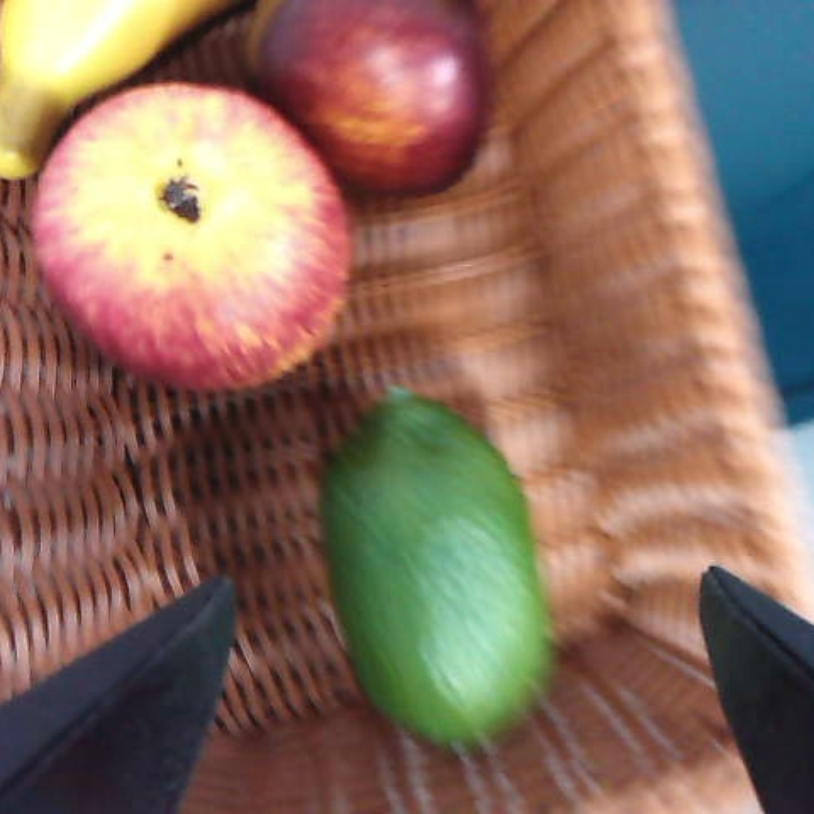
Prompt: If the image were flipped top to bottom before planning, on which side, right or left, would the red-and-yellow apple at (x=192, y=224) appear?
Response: Left.

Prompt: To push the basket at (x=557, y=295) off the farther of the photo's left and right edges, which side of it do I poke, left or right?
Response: Right.

